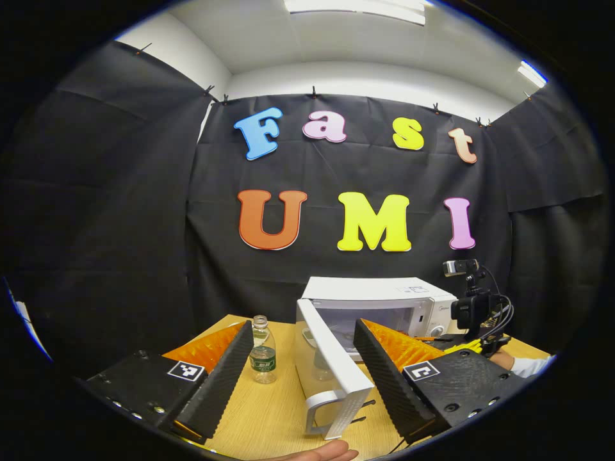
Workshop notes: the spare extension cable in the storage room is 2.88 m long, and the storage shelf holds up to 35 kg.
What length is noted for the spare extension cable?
2.88 m
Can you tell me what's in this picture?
A fisheye view past two gripper fingers shows a white microwave with its door open and a clear bottle on a wooden table, in front of a black cloth backdrop with colourful letters spelling "Fast UMI".
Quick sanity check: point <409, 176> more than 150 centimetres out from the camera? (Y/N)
N.
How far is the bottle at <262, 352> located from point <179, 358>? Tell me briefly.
Close to 34.4 centimetres.
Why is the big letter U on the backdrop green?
The letter U isn't green; it's a reddish orange.
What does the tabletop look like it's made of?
It looks like light-coloured wood or a wood-look laminate.
